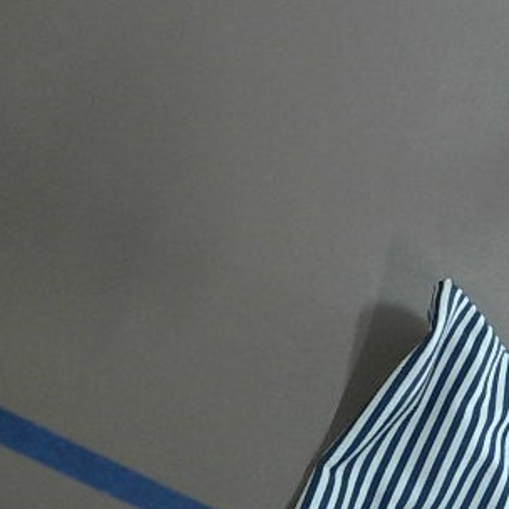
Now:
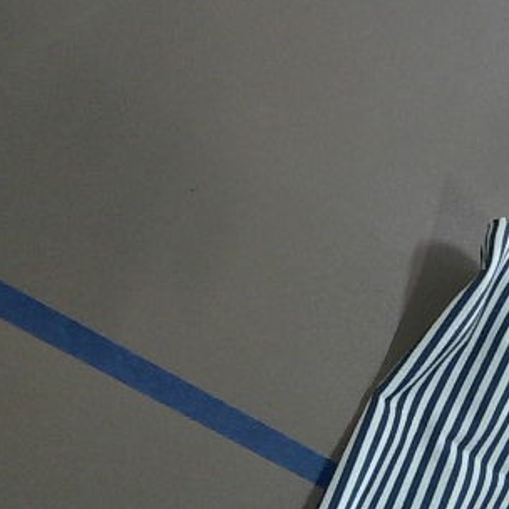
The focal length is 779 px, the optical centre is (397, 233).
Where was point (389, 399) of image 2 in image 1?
[334, 468]
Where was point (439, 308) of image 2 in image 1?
[387, 372]
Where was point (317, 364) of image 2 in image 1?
[257, 436]
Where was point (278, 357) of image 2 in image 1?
[216, 431]
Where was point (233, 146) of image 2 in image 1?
[168, 215]
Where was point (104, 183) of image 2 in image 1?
[32, 259]
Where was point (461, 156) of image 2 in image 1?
[409, 214]
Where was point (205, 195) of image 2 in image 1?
[138, 266]
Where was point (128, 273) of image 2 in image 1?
[56, 352]
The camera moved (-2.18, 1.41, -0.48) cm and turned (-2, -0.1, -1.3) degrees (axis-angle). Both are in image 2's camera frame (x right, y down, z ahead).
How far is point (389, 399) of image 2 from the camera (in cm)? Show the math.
Match in image 1: (334, 468)
Lens distortion: small
Without the rotation = (334, 468) rotated by (2, 0.1, 1.3) degrees = (331, 437)
Shift in x = 331 − 389 = -58 px
Pixels from centre = 331 − 397 = -66 px
Depth = (focal length × move right − pixels from centre × move ahead) ÷ shift = (779 × (-2.18) − (-66) × (-0.48)) ÷ (-58) = (-1698.22 − 31.68) ÷ (-58) = -1729.9 ÷ (-58) = 29.8 cm
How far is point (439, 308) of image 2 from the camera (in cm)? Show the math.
Match in image 1: (387, 372)
Lens distortion: small
Without the rotation = (387, 372) rotated by (2, 0.1, 1.3) degrees = (386, 344)
Shift in x = 386 − 439 = -53 px
Pixels from centre = 386 − 397 = -11 px
Depth = (focal length × move right − pixels from centre × move ahead) ÷ shift = (779 × (-2.18) − (-11) × (-0.48)) ÷ (-53) = (-1698.22 − 5.28) ÷ (-53) = -1703.5 ÷ (-53) = 32.1 cm
